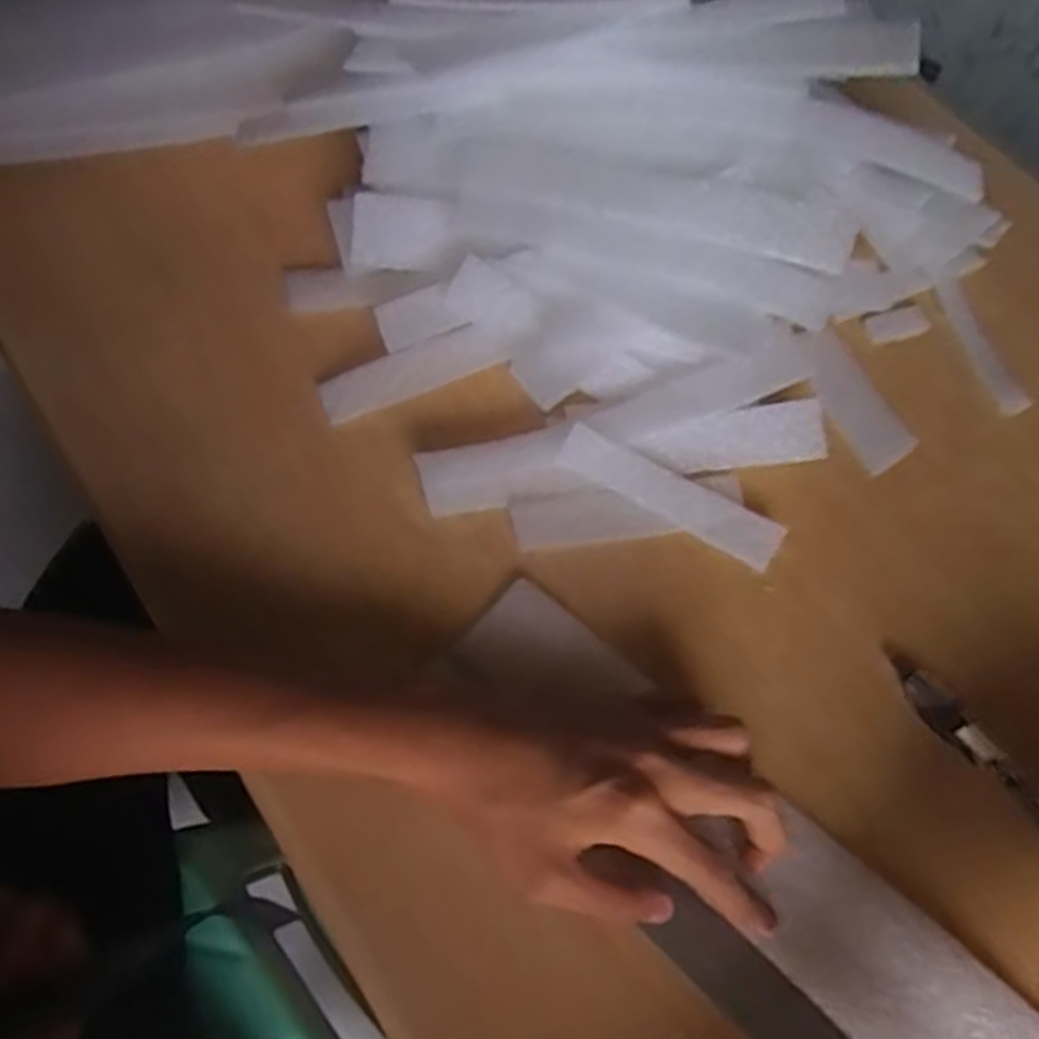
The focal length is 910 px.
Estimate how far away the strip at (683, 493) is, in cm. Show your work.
Edges: (561, 442), (777, 553)
Actual size ≈ 11.9 cm
Apparent size = √((777 - 561)² + (553 - 442)²) = 243 px
Depth = focal length × actual size / apparent size = 910 × 11.9 / 243 = 44.6 cm
